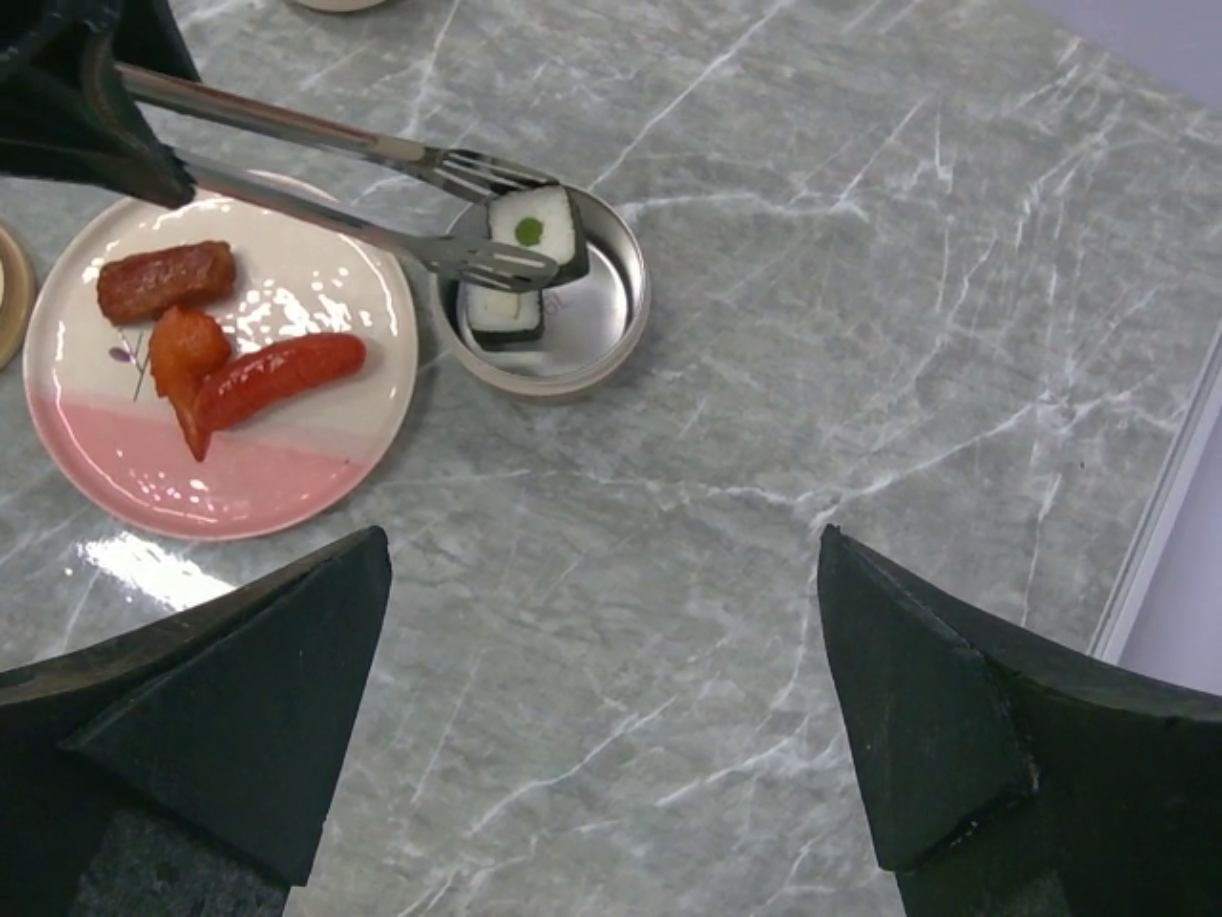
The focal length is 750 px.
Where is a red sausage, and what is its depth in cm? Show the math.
Location: (291, 367)
Endpoints: (195, 410), (359, 338)
Apparent size = √((359 - 195)² + (410 - 338)²) = 179 px
Real size ≈ 9.2 cm
Distance from the camera = focal length · real size / apparent size = 750 · 9.2 / 179 = 38.5 cm
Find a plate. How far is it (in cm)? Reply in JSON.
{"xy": [291, 463], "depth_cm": 41.0}
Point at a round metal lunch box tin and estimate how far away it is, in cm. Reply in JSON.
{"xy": [596, 316], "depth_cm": 44.4}
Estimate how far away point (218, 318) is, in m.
0.418
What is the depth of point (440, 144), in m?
0.452
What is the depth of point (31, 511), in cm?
40.2
